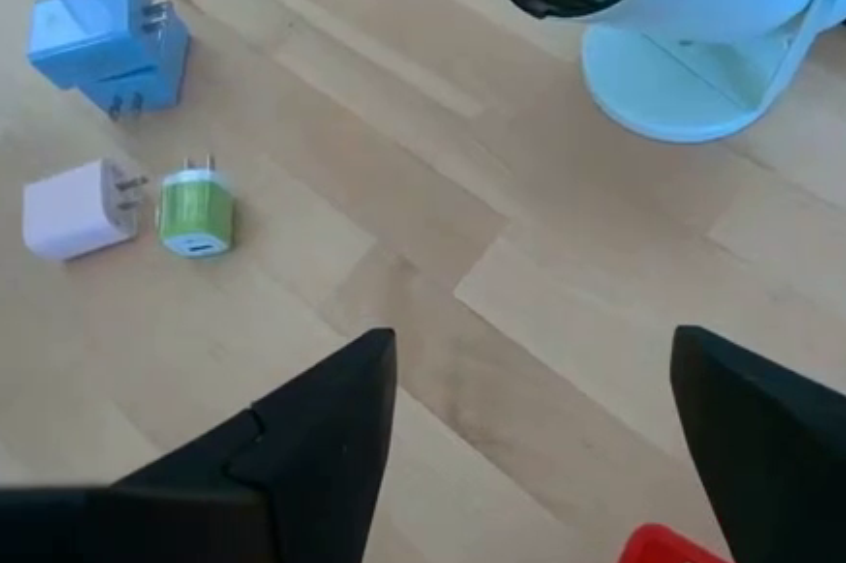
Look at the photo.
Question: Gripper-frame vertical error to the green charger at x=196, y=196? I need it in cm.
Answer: down: 2.7 cm

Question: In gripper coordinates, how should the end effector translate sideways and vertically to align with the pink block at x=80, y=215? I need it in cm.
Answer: left: 21.3 cm, down: 3.8 cm

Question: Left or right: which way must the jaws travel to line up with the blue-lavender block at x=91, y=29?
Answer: left

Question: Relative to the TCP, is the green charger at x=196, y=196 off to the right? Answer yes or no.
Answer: no

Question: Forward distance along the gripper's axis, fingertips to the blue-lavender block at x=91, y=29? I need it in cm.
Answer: 24.2 cm

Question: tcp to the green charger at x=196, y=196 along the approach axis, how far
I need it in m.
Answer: 0.198 m

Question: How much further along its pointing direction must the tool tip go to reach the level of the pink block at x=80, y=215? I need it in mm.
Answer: 202 mm

